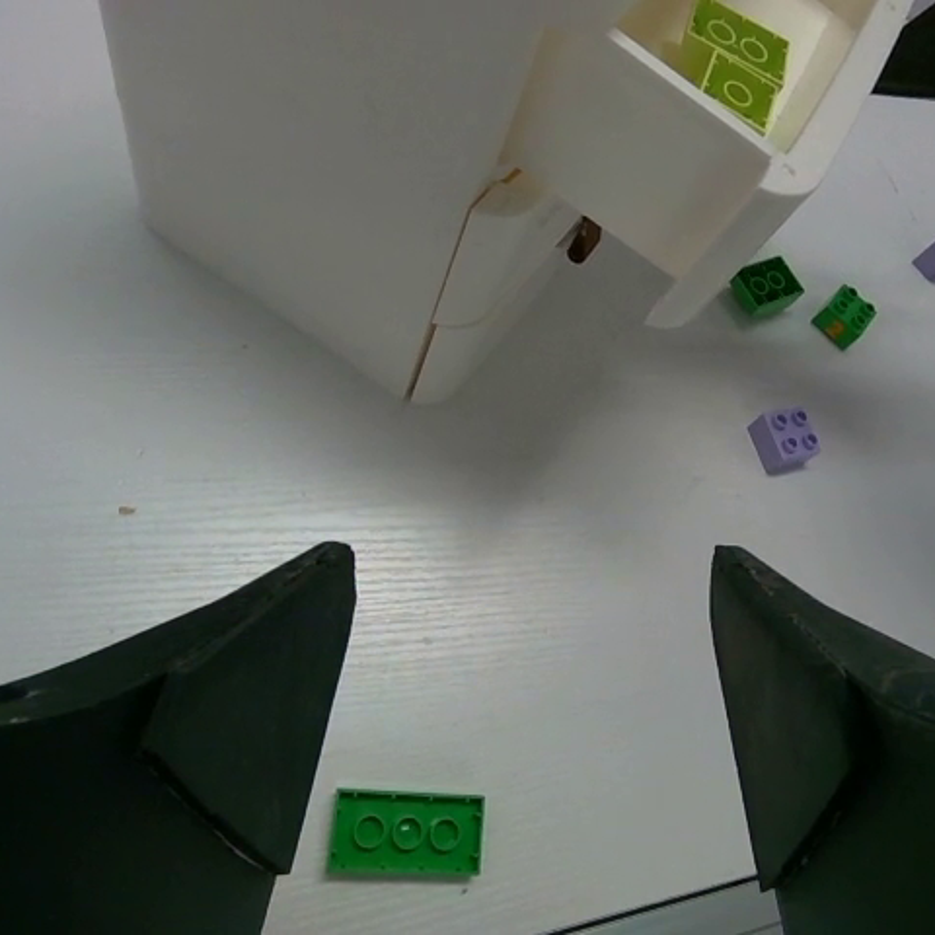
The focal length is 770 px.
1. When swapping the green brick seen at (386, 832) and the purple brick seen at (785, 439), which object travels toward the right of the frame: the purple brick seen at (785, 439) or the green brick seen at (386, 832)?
the green brick
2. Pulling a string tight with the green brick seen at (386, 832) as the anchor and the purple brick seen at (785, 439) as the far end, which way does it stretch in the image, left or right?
right
